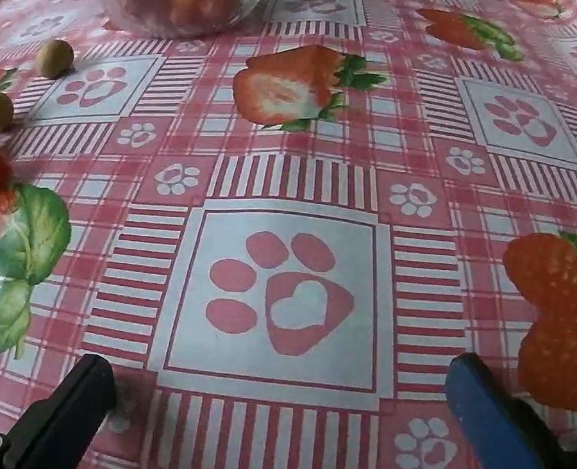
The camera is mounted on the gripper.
From where this photo was taken, how far away is the spot at pixel <148, 112>?
A: 12.7 cm B: 18.7 cm
B
For this photo, is the spot at pixel <142, 12> or the spot at pixel <536, 394> closer to the camera?
A: the spot at pixel <142, 12> B: the spot at pixel <536, 394>
B
What is the depth value of the spot at pixel <205, 232>?
A: 9.6 cm B: 14.1 cm
B
For this photo, is the spot at pixel <152, 437> or the spot at pixel <193, 112> closer to the camera?
A: the spot at pixel <152, 437> B: the spot at pixel <193, 112>
A
